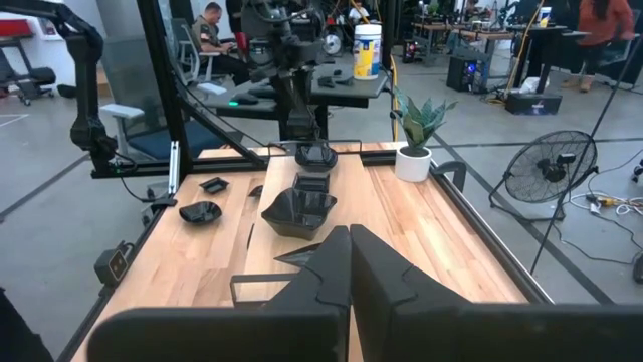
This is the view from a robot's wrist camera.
With the spot at pixel column 49, row 211 set to zero depth, the spot at pixel column 414, row 66 sits at 3.86 m.
Relative to the spot at pixel column 288, row 58, the spot at pixel column 617, row 146 is further back by 2.50 m.
In the real scene, the spot at pixel column 49, row 211 and the spot at pixel column 444, row 252 are separated by 2.68 m, point to point.
The spot at pixel column 332, row 92 has a depth from the camera of 1.24 m.
Along the camera's viewing axis, the spot at pixel column 44, row 41 is 4.48 m out.
The depth of the spot at pixel column 444, row 252 is 0.66 m.
